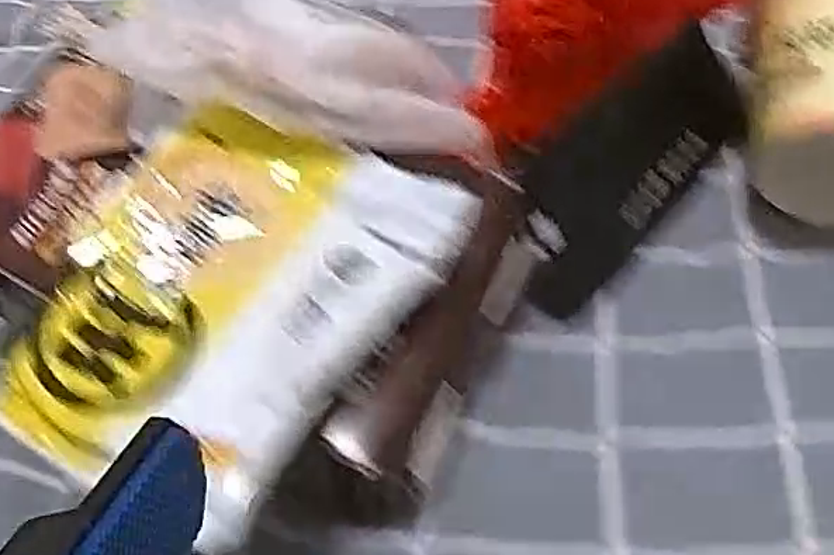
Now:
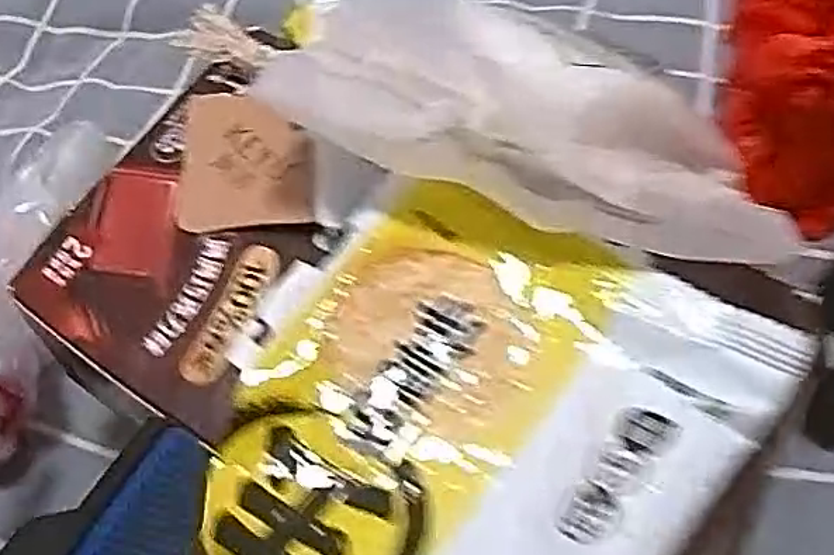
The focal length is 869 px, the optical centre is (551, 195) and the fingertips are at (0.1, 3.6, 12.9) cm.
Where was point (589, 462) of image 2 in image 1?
[310, 288]
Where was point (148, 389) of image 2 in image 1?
[19, 269]
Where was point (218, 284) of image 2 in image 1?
[67, 194]
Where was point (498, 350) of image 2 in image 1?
[251, 218]
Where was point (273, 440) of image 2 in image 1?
[96, 289]
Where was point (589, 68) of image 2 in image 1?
[334, 22]
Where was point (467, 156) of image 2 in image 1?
[232, 86]
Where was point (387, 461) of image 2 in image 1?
[173, 299]
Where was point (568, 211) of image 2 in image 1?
[308, 121]
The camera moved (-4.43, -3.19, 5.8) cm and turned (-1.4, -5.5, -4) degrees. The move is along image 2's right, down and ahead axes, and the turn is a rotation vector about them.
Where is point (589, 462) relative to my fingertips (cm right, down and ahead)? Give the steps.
Same point in image 1: (310, 288)
Lens distortion: small
With the camera's turn undone = (310, 288) rotated by (1.4, 5.5, 4) degrees = (393, 251)
Shift in y = 251 - 462 = -211 px
Pixels from centre = 251 - 195 = 56 px
Depth = (focal length × move down - pixels from centre × move ahead) / shift = (869 × (-3.19) - 56 × 5.8) / (-211) = (-2772.11 - 324.8) / (-211) = -3096.91 / (-211) = 14.7 cm
Right of the camera ≈ 0.7 cm
Down from the camera ≈ 4.7 cm
Offset = (right, down, depth) - fingertips = (0.7, 4.7, 14.7) - (0.1, 3.6, 12.9) = (0.6, 1.1, 1.8) cm
Between the fingers? maybe
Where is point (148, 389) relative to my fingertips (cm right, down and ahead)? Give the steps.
Same point in image 1: (19, 269)
Lens distortion: too large to triangulate
Estimated depth ≈ 14.9 cm
Right of the camera ≈ -7.6 cm
Down from the camera ≈ 3.7 cm
Offset = (right, down, depth) - fingertips = (-7.6, 3.7, 14.9) - (0.1, 3.6, 12.9) = (-7.7, 0.1, 2.0) cm
Between the fingers? no
